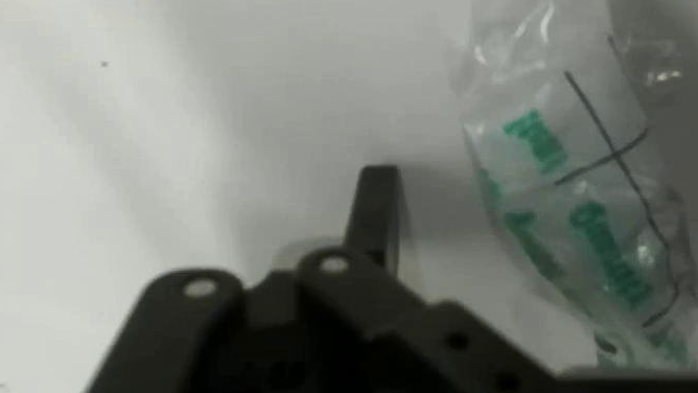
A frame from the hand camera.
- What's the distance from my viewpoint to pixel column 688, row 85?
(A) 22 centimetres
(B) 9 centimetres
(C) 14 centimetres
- C
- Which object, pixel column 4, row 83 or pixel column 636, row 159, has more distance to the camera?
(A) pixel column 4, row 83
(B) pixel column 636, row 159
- A
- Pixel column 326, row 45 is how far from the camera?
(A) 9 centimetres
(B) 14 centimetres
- B
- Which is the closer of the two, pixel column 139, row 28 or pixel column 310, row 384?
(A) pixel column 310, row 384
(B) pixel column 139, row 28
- A
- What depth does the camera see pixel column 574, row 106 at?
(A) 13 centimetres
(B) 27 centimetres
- A
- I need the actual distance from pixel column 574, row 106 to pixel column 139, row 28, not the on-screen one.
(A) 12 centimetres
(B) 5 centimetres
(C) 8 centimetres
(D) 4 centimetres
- C
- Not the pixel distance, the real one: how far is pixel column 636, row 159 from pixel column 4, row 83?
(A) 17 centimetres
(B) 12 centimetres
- B
